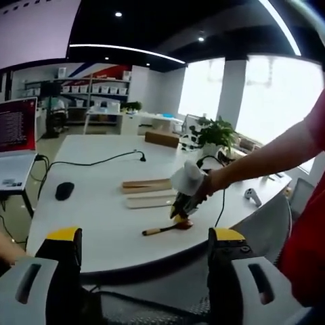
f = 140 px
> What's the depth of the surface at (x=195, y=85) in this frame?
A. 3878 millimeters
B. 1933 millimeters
A
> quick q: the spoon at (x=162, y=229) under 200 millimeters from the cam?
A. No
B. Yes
A
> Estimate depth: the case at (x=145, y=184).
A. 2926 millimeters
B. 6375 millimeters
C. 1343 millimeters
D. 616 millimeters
D
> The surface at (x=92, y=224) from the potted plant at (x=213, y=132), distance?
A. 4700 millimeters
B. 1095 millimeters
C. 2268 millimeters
B
